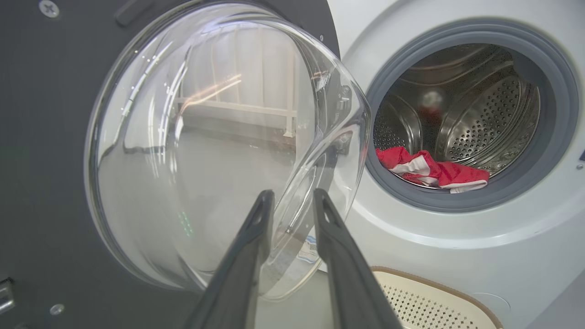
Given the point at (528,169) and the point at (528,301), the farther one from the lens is the point at (528,301).
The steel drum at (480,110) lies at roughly 61.8 cm from the camera.
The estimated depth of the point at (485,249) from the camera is 42.5 cm.
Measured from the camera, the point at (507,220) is 40.2 cm away.
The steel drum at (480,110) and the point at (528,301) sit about 47.8 cm from each other.
